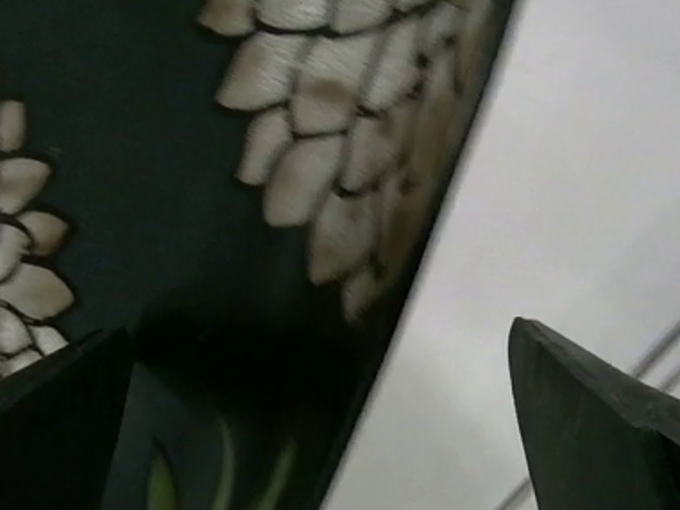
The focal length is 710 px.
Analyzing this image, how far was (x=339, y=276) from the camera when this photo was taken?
12.7 centimetres

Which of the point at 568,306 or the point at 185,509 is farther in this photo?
the point at 568,306

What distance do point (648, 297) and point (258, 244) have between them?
255 millimetres

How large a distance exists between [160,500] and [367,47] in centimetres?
9.5

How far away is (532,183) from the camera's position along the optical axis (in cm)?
38.0

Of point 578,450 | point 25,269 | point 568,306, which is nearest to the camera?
point 578,450

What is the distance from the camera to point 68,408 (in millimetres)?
116

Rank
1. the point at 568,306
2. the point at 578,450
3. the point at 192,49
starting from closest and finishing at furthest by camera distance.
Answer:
the point at 578,450
the point at 192,49
the point at 568,306

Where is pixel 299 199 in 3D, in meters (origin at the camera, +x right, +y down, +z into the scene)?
(-0.007, -0.010, 0.127)

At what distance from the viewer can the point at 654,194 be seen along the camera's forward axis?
0.342 metres

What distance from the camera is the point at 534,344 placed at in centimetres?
13.3

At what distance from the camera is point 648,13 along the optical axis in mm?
379

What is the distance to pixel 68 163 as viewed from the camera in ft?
0.471

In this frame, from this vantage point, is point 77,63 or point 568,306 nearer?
point 77,63

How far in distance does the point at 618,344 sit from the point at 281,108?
0.257 metres

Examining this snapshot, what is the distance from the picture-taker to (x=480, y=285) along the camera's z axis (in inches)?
14.87

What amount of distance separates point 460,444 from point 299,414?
242mm

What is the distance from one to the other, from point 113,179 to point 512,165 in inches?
11.38

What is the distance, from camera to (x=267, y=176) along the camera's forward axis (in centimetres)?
12.8

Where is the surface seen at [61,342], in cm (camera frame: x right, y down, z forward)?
(-5.9, 1.9, 15.1)

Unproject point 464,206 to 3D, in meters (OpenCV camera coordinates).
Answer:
(0.070, -0.027, 0.399)

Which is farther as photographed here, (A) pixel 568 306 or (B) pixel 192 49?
(A) pixel 568 306

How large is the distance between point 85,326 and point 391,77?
81 mm
